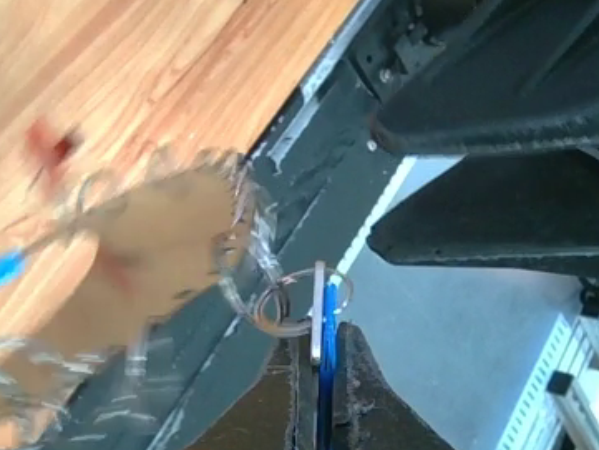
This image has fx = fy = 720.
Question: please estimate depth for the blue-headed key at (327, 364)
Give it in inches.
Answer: 4.6 in

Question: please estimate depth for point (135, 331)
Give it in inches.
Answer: 17.1 in

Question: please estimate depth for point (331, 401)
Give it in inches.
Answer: 4.0 in

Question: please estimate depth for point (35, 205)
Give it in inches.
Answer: 15.2 in

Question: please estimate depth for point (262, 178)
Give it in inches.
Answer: 19.3 in

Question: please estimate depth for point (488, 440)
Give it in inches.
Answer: 29.3 in

